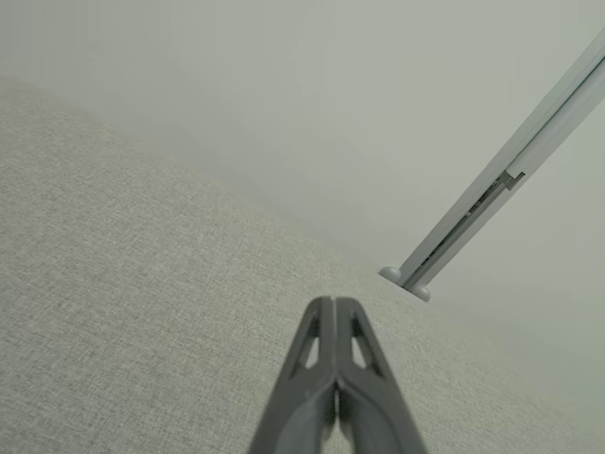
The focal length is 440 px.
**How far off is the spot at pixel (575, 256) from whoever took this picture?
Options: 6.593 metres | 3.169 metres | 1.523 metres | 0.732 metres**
0.732 metres

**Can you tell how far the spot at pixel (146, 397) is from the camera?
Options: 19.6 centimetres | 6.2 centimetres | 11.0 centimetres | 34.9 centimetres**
19.6 centimetres

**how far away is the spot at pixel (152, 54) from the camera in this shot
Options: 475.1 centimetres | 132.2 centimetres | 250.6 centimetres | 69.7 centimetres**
69.7 centimetres

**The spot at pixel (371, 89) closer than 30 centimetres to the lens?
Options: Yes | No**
No

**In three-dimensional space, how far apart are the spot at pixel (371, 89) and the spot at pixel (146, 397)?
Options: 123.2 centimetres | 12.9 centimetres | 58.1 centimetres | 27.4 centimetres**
58.1 centimetres

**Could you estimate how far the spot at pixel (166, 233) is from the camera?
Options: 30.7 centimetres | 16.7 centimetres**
30.7 centimetres

